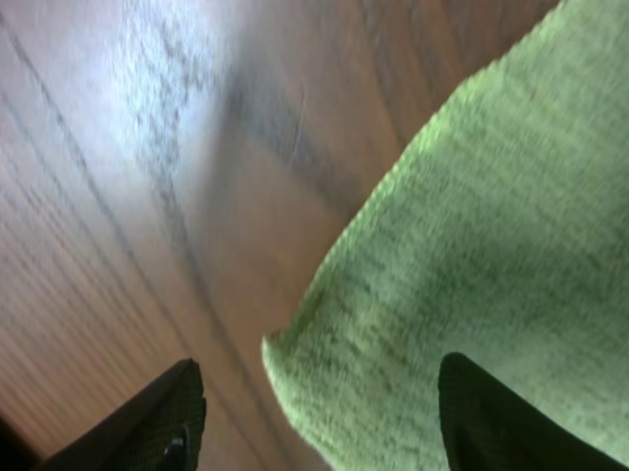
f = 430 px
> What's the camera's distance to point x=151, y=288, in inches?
Somewhere near 5.5 in.
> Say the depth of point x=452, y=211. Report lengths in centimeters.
Close to 10.0 cm.
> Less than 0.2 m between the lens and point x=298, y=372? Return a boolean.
true
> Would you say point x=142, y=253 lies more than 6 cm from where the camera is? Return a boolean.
true
